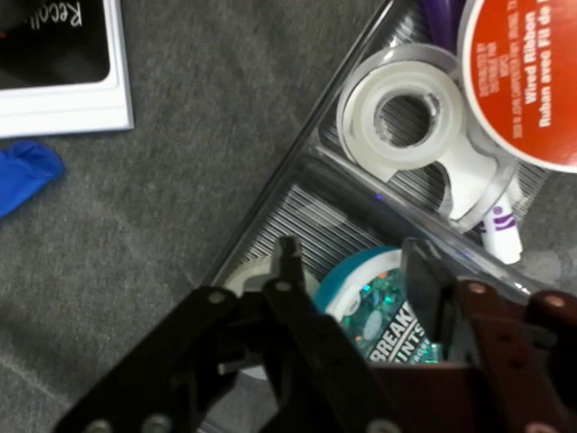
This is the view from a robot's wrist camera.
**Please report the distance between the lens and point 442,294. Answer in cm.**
Roughly 13.3 cm

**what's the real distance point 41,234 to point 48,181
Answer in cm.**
Roughly 2.7 cm

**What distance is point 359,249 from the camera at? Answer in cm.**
Roughly 22.1 cm

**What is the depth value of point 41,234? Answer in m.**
Roughly 0.212 m

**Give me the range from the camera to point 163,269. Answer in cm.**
Roughly 21.8 cm

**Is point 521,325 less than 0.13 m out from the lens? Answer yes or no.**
Yes

